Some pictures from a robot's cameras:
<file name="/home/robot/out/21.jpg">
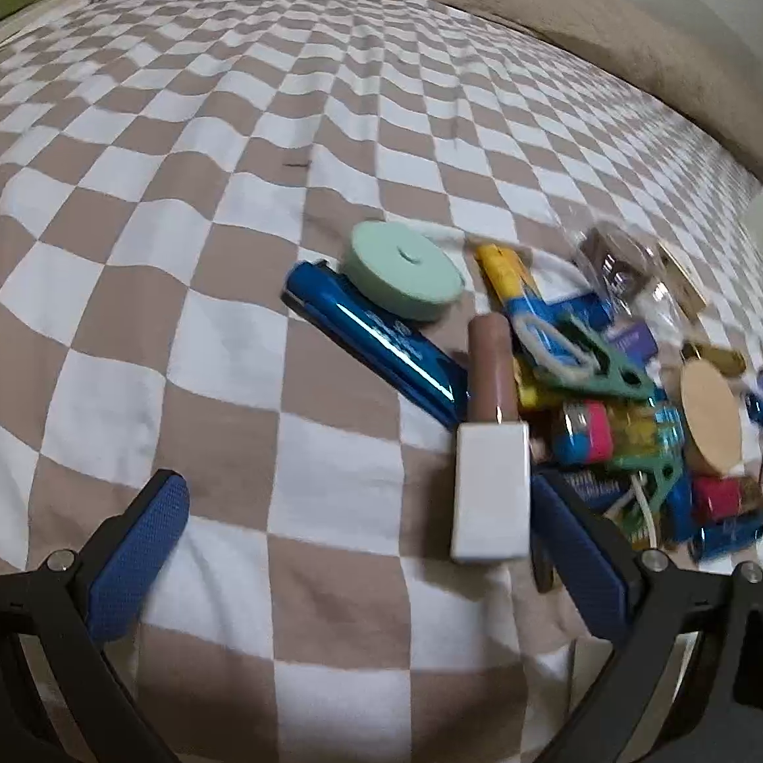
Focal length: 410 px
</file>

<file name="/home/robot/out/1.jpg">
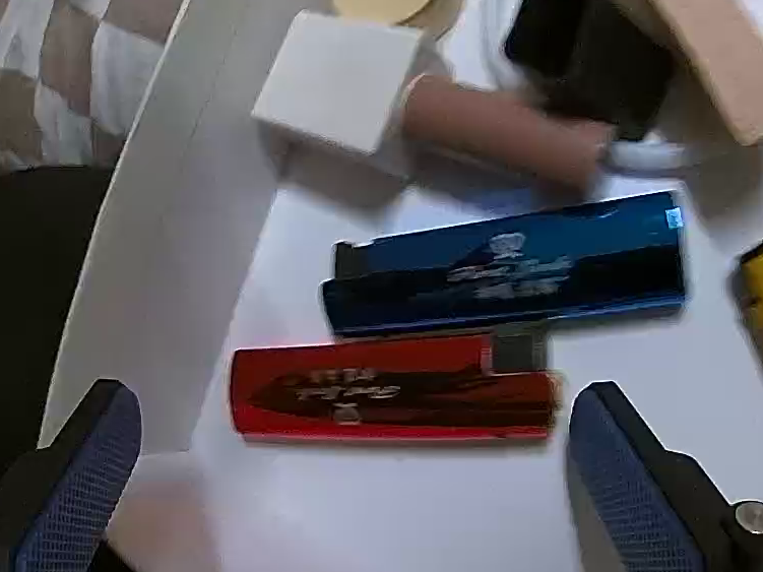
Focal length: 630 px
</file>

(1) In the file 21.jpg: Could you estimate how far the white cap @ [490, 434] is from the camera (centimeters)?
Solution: 9.9 centimetres
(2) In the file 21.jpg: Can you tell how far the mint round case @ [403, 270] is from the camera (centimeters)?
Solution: 12.6 centimetres
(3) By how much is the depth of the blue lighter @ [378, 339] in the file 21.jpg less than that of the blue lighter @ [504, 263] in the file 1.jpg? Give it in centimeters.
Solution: 2.0 centimetres
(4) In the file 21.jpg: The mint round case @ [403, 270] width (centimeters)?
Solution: 4.1 centimetres
